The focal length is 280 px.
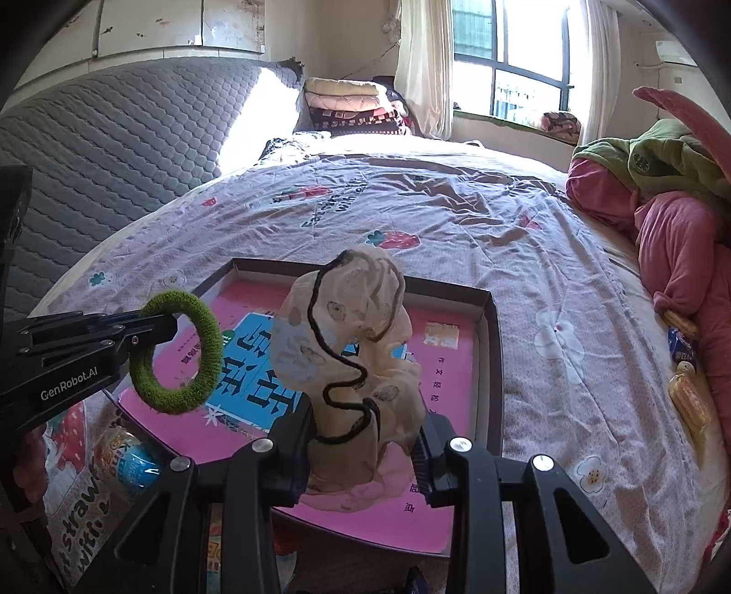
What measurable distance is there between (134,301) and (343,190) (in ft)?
1.442

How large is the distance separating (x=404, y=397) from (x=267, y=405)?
0.135 metres

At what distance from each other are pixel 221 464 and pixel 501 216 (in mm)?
547

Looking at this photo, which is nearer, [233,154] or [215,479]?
[215,479]

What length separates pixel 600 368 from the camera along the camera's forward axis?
0.673ft

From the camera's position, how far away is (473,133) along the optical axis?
2.023 m

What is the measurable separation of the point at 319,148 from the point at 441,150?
0.514m

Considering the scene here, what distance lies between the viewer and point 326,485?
0.093 meters

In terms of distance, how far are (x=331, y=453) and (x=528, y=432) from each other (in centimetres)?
15.7

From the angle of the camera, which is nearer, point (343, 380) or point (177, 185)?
point (343, 380)

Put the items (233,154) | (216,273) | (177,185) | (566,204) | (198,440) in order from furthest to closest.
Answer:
1. (233,154)
2. (177,185)
3. (566,204)
4. (216,273)
5. (198,440)

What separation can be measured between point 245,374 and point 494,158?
1.238 metres

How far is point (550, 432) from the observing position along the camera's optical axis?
164 mm

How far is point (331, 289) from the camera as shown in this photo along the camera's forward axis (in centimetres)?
10.7

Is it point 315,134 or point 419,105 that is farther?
point 419,105

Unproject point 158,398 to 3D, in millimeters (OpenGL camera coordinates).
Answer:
(-128, -49, -137)

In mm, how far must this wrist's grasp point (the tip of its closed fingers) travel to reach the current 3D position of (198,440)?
138

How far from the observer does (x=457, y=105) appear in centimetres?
205.0

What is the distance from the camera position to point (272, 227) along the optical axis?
42.9cm

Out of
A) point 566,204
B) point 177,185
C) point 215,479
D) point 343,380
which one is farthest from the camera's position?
point 177,185

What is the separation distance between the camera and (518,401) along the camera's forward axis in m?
0.189

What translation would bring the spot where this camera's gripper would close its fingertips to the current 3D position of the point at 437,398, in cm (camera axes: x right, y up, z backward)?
(5.3, -2.1, -6.5)

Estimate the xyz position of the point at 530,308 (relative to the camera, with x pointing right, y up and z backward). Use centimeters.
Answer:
(18.5, 1.2, -27.0)

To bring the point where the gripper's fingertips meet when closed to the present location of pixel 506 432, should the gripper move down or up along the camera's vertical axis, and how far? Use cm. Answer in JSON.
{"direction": "down", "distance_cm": 4.4}

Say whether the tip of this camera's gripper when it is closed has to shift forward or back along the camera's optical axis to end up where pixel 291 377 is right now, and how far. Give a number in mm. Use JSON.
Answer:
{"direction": "back", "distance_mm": 29}

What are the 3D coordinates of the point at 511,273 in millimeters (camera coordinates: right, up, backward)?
(193, 59, -323)

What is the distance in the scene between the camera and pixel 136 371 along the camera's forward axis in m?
0.131
